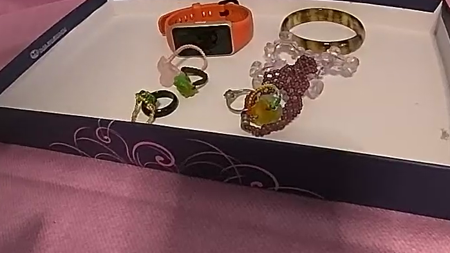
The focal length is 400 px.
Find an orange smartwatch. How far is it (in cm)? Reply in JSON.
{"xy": [220, 28], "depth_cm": 24.9}
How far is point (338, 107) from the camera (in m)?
0.207
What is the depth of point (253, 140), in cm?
15.8
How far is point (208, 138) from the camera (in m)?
0.167
